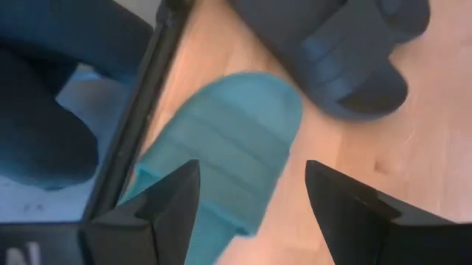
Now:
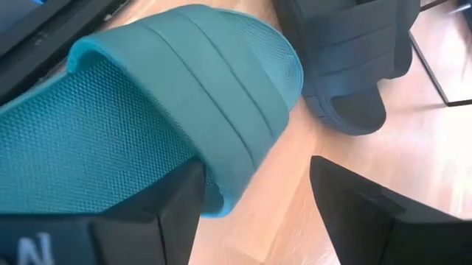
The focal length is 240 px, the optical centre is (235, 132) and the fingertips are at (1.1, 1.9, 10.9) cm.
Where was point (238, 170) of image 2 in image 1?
[249, 210]
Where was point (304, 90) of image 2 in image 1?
[311, 100]
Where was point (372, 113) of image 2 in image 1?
[393, 90]
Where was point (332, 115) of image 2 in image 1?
[345, 113]
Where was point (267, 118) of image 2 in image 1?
[266, 162]
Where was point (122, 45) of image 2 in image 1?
[157, 161]
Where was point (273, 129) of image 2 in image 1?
[274, 166]
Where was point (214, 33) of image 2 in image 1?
[211, 117]
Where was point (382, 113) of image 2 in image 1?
[403, 87]
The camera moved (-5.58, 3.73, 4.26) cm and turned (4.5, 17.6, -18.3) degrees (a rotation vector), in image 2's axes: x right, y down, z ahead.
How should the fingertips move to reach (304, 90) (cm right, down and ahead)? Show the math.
Same point in image 1: (311, 100)
Lens distortion: small
With the camera's turn undone = (311, 100) rotated by (-4.5, -17.6, 18.3) degrees = (239, 133)
Disparity in x = 239 - 304 = -65 px
Pixels from centre = 239 - 235 = 4 px
Depth = (focal length * move right - pixels from centre * move ahead) / disparity = (240 * (-5.58) - 4 * 4.26) / (-65) = (-1339.2 - 17.04) / (-65) = -1356.24 / (-65) = 20.9 cm
Right of the camera = (x - centre x) * depth / focal length = (304 - 235) * 20.9 / 240 = 6.0 cm
Down from the camera = (y - centre y) * depth / focal length = (90 - 132) * 20.9 / 240 = -3.7 cm
Offset = (right, down, depth) - fingertips = (6.0, -3.7, 20.9) - (1.1, 1.9, 10.9) = (4.9, -5.6, 10.0) cm
Between the fingers? no
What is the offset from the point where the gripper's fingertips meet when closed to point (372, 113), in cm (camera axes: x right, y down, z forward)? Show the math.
Same point in image 1: (393, 90)
Lens distortion: small
With the camera's turn undone = (393, 90) rotated by (-4.5, -17.6, 18.3) degrees = (305, 147)
Disparity in x = 305 - 372 = -67 px
Pixels from centre = 305 - 235 = 70 px
Depth = (focal length * move right - pixels from centre * move ahead) / disparity = (240 * (-5.58) - 70 * 4.26) / (-67) = (-1339.2 - 298.2) / (-67) = -1637.4 / (-67) = 24.4 cm
Right of the camera = (x - centre x) * depth / focal length = (372 - 235) * 24.4 / 240 = 13.9 cm
Down from the camera = (y - centre y) * depth / focal length = (113 - 132) * 24.4 / 240 = -1.9 cm
Offset = (right, down, depth) - fingertips = (13.9, -1.9, 24.4) - (1.1, 1.9, 10.9) = (12.8, -3.8, 13.5) cm
Between the fingers? no
